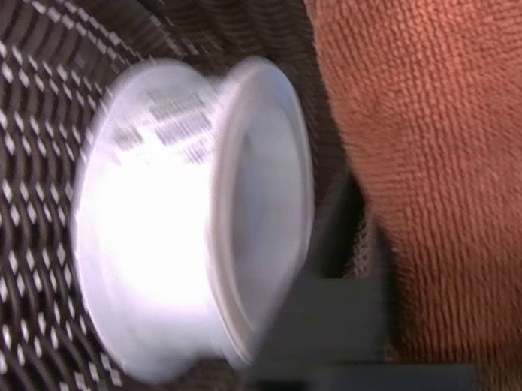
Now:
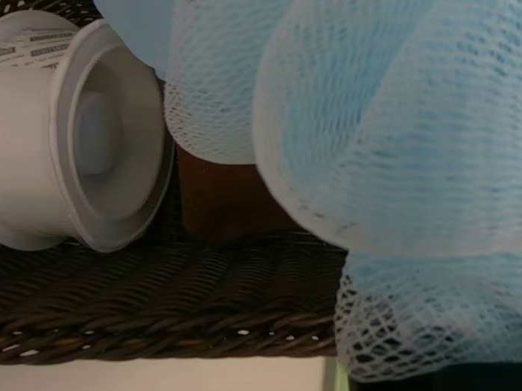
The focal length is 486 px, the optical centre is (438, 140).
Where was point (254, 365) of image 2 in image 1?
out of view
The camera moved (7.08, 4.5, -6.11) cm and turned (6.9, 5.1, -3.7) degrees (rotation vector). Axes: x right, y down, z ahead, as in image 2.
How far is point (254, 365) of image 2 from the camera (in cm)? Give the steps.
Same point in image 1: out of view, so can't triangulate
Depth by eye ≈ 27.3 cm
